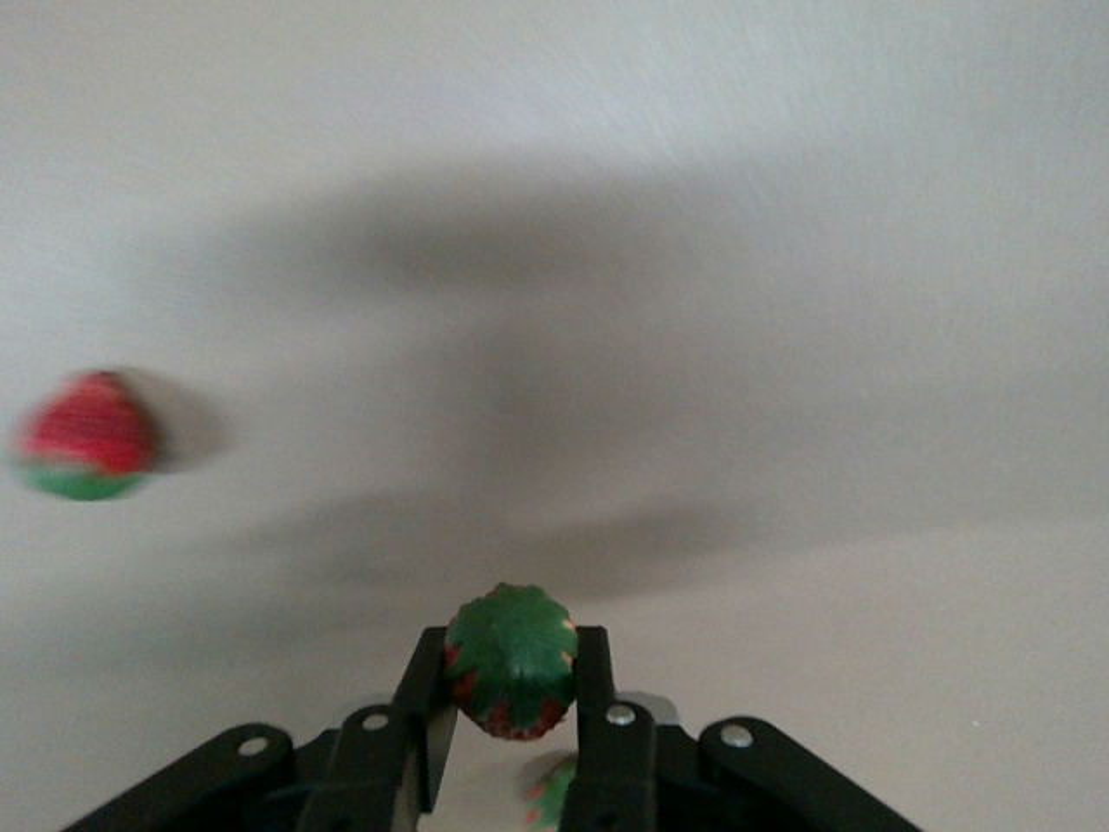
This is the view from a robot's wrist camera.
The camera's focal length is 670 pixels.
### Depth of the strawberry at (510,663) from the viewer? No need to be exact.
14 cm

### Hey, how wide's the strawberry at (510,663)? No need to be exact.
3 cm

